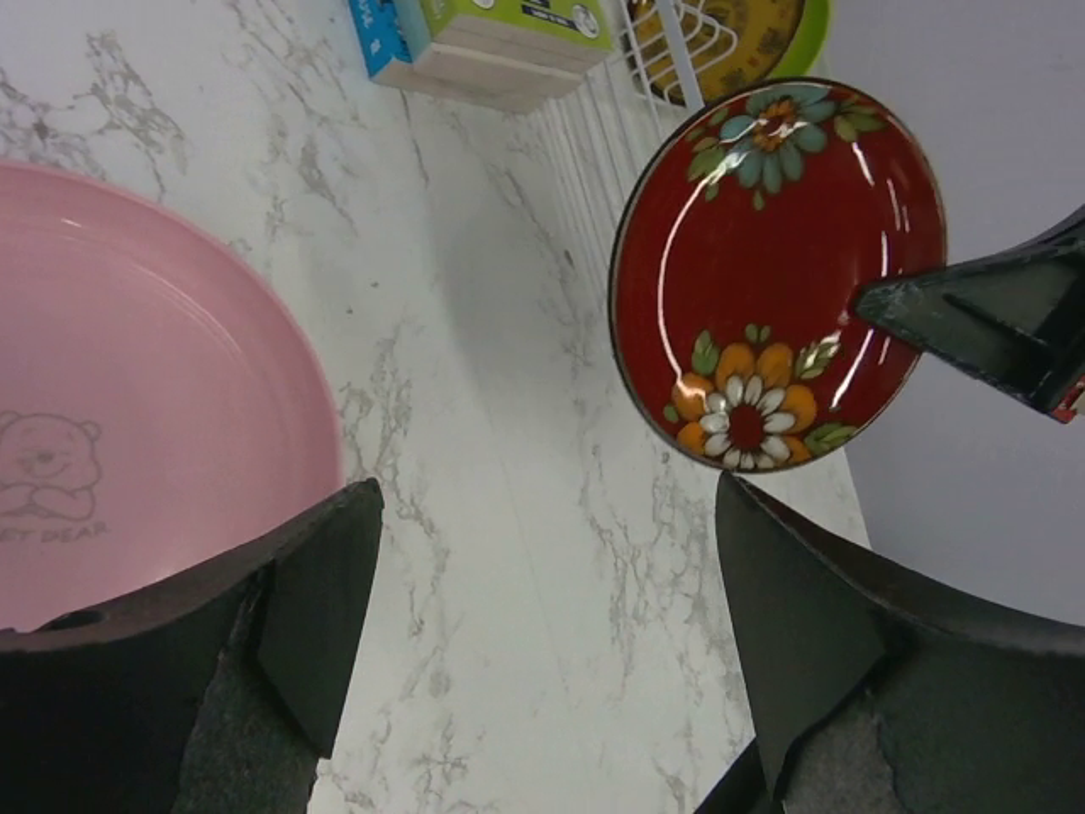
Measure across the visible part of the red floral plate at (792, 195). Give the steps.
True size: about 15.8 cm
Opposite edges: (719, 467), (827, 81)
Apparent size = sqrt((827 - 719)^2 + (467 - 81)^2) = 401 px
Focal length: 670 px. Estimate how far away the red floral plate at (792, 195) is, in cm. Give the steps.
Distance from the camera = focal length * true size / apparent size = 670 * 15.8 / 401 = 26.4 cm
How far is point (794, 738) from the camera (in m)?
0.099
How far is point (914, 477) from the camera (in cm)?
78.4
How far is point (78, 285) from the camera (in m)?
0.247
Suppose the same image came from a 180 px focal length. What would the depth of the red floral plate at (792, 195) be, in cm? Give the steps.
Distance from the camera = focal length * true size / apparent size = 180 * 15.8 / 401 = 7.1 cm
